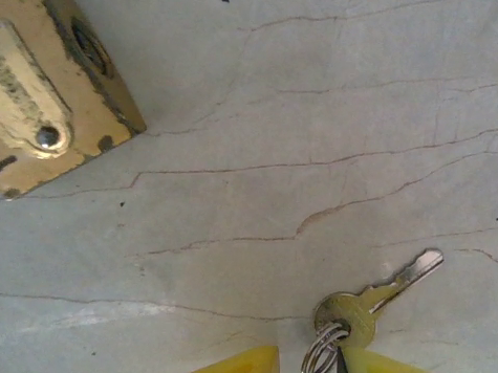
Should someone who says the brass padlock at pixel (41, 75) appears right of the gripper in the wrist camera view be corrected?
Yes.
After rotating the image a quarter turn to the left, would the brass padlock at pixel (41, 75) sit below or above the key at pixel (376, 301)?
Below.
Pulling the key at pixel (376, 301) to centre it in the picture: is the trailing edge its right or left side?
Right.
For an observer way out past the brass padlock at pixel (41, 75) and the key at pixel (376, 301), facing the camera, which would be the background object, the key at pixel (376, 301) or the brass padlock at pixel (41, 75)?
The brass padlock.
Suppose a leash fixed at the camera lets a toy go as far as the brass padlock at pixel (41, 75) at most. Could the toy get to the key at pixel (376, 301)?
No.
